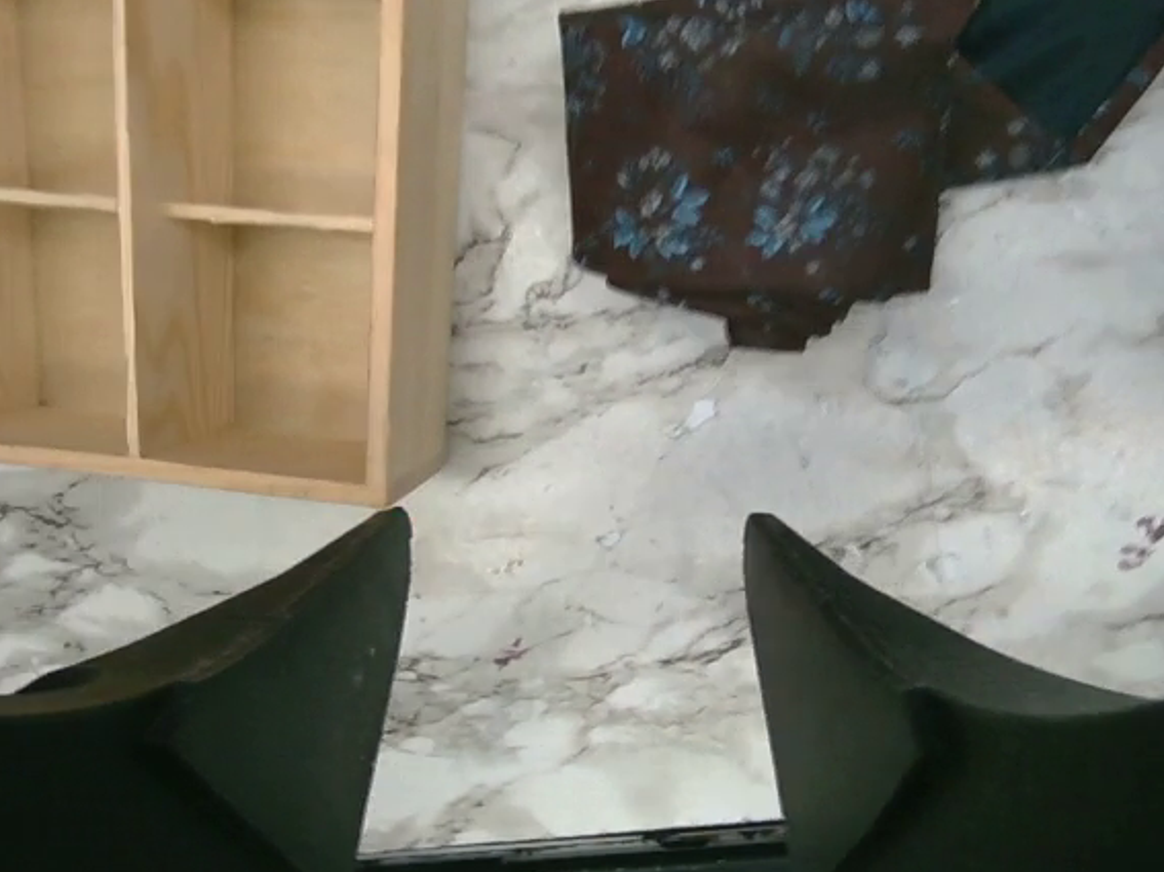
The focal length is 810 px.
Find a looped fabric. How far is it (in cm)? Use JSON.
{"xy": [772, 126], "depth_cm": 19.5}
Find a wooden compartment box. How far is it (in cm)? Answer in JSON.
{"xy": [206, 120], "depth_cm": 25.2}
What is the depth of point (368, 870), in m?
0.316
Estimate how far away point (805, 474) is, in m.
0.269
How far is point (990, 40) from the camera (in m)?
0.233
